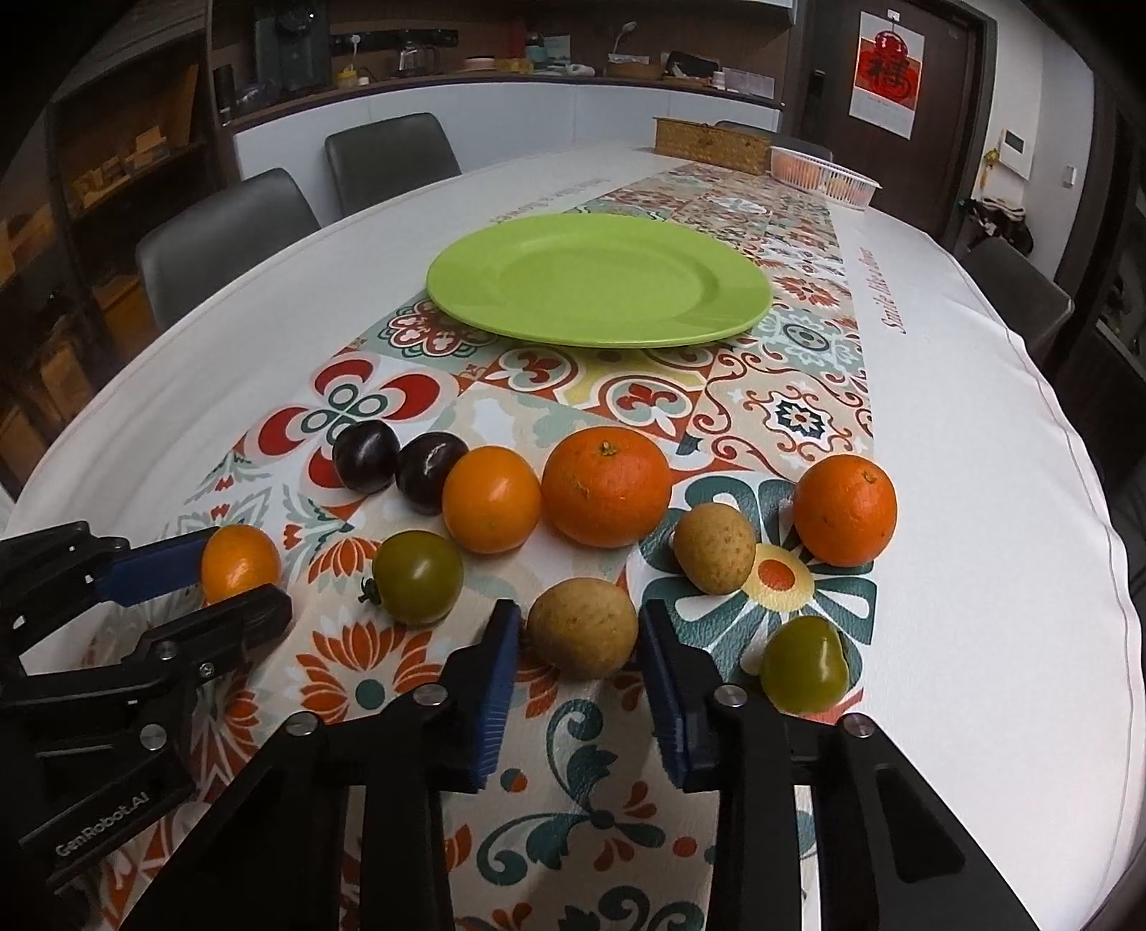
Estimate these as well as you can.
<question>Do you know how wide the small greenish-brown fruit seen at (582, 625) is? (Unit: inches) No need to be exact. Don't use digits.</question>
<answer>one inch</answer>
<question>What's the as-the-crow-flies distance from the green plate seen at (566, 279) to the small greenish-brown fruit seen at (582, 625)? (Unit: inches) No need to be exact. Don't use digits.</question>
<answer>nine inches</answer>
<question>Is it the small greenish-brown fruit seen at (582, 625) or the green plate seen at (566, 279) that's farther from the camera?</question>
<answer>the green plate</answer>
